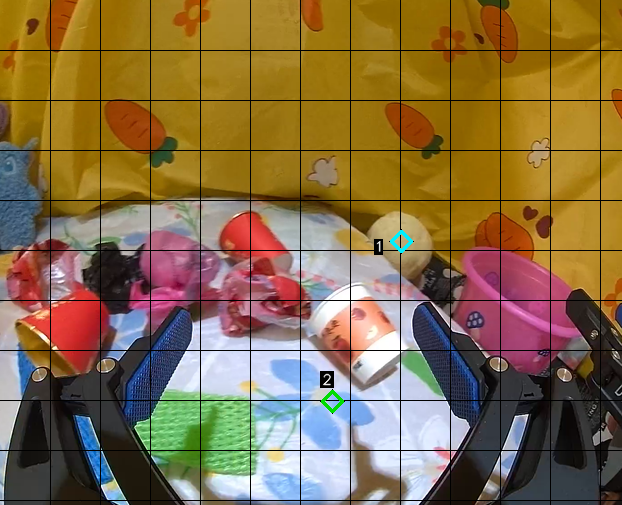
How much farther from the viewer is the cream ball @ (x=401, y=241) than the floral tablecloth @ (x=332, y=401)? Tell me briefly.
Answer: by 28.4 centimetres
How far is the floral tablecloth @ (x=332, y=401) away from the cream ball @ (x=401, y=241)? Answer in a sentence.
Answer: It comes to 35.7 centimetres.
